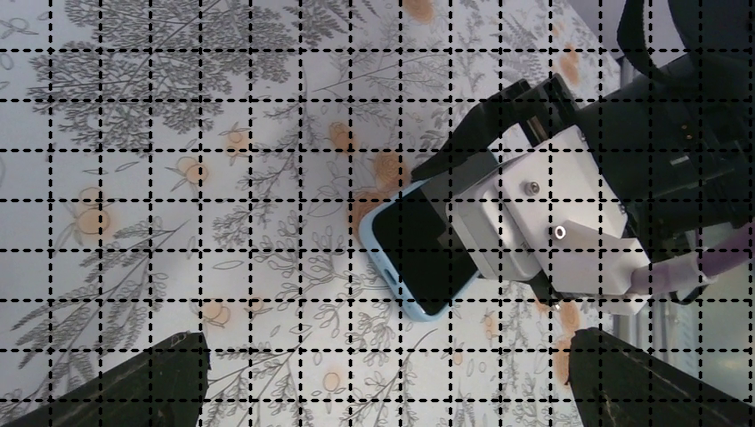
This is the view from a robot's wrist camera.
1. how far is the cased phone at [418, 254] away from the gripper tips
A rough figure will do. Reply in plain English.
The cased phone at [418, 254] lies roughly 14 cm from the fingertips.
